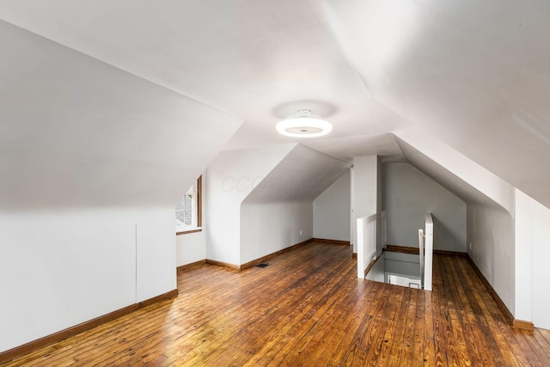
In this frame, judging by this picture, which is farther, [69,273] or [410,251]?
[410,251]

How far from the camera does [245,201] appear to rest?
16.2 ft

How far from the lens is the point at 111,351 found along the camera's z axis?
2377 mm

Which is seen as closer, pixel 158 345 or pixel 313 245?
pixel 158 345

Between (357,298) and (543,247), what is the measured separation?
6.54 ft

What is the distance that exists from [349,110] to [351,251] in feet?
14.3

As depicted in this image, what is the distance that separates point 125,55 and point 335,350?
281 cm

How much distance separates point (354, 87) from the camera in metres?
2.17

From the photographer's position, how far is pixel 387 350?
7.79 feet

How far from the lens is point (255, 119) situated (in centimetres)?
309

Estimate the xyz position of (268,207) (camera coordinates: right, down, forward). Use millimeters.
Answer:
(-136, 509, 5691)

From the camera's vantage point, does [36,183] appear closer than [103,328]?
Yes

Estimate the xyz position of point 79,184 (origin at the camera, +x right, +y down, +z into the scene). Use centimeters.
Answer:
(-183, 1, 252)

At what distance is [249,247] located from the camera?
5.10 m

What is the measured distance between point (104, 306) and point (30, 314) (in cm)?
63

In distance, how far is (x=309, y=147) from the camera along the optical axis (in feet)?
15.4

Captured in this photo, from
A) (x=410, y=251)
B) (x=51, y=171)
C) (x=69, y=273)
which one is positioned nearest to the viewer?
(x=51, y=171)

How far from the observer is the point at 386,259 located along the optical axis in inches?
256

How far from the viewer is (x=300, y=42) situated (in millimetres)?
1553

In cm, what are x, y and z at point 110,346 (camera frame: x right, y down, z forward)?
(-150, 149, 246)

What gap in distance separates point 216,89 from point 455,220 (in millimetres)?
6384

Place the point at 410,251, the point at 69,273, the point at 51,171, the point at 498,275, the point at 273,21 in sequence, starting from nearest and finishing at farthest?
the point at 273,21, the point at 51,171, the point at 69,273, the point at 498,275, the point at 410,251

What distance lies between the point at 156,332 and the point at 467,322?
3.24 metres
